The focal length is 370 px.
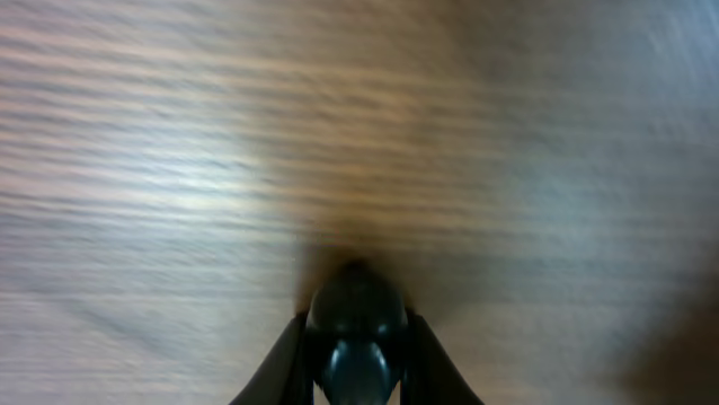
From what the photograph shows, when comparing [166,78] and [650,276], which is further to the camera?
[650,276]

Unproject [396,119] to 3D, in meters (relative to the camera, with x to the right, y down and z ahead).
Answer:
(0.006, -0.014, 0.062)

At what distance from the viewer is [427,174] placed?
69mm

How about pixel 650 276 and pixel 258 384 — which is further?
pixel 650 276

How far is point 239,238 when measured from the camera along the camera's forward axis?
7.8cm

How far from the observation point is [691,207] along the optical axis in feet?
0.244

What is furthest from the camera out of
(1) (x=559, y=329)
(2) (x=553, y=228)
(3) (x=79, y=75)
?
(1) (x=559, y=329)

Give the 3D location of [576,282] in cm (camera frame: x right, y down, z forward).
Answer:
(5.3, 2.0, 8.9)

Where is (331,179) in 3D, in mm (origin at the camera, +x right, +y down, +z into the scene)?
(-5, -4, 69)

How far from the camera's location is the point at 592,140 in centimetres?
6.5

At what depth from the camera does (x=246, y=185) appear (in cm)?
7.0

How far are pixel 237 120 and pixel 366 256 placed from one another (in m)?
0.040

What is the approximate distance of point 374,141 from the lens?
6.4 cm

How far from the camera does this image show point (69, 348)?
0.104 meters

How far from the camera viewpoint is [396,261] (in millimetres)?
83

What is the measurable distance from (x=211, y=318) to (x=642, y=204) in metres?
0.103

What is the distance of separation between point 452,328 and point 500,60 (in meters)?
0.071

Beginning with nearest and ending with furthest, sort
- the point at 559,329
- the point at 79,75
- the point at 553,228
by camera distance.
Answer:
the point at 79,75, the point at 553,228, the point at 559,329

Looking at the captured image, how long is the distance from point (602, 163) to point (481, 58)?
1.28 inches

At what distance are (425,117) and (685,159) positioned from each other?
50 millimetres

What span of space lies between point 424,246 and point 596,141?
0.038 metres

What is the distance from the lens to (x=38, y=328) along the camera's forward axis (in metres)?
0.098
